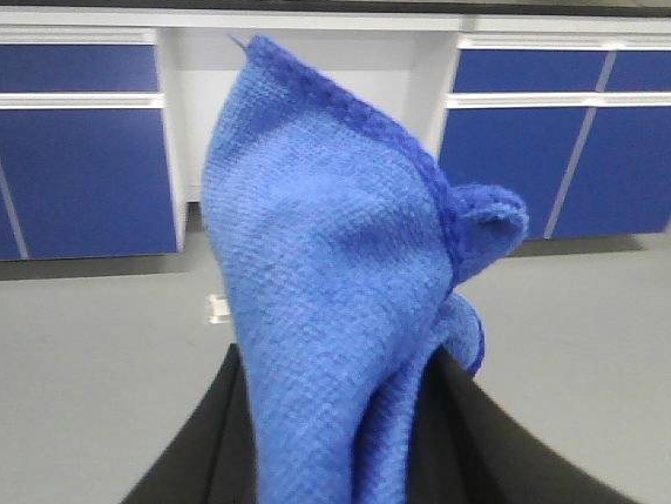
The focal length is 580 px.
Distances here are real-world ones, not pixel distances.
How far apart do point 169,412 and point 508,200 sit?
129.2 centimetres

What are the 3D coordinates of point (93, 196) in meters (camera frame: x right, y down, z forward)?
(-0.606, -0.139, 1.456)

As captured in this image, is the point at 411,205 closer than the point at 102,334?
Yes

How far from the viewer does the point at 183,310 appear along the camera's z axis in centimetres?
154.3

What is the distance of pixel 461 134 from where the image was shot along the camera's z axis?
148.3 cm

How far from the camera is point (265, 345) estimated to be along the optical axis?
89mm

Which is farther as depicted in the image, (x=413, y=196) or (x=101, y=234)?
(x=101, y=234)

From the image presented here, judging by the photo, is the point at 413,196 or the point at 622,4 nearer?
the point at 413,196

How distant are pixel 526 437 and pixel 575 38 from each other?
1.490 meters

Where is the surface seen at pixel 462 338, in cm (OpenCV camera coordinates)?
(2.6, 1.8, 11.9)

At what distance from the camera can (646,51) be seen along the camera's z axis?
4.645 feet

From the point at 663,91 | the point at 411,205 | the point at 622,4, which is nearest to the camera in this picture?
the point at 411,205

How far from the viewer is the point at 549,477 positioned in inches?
2.84

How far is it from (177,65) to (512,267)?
44.26 inches

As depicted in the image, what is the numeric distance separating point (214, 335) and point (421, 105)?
84.2cm

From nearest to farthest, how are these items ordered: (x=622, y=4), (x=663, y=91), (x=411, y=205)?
(x=411, y=205) → (x=622, y=4) → (x=663, y=91)

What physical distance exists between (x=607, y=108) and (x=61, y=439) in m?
1.502

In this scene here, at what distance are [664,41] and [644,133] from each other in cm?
25.6

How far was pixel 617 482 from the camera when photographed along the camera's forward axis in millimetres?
1229

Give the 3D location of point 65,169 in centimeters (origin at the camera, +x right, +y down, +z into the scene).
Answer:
(-65.1, -19.9, 140.0)

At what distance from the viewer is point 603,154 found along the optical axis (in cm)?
159.6

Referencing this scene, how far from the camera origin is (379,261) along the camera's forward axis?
0.097 metres

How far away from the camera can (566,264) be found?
5.932 ft
